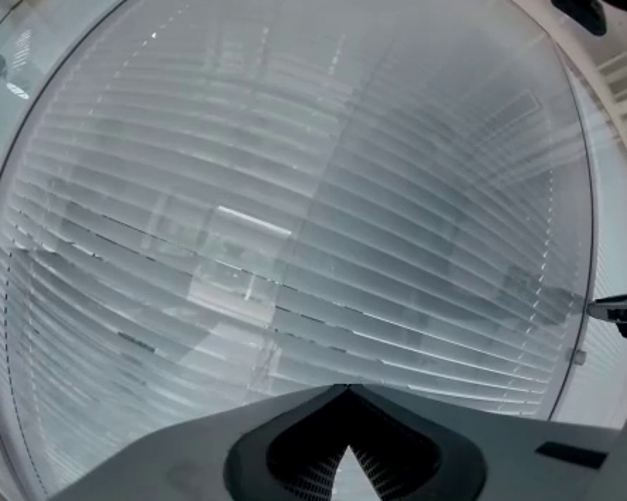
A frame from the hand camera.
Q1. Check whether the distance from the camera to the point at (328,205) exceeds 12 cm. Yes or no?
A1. Yes

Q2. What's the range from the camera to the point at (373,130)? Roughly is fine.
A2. 22 cm

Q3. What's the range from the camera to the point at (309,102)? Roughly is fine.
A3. 22 cm

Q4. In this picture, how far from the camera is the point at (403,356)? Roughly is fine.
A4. 20 cm

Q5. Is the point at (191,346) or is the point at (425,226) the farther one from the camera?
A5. The point at (425,226)

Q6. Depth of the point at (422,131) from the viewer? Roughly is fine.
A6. 23 cm

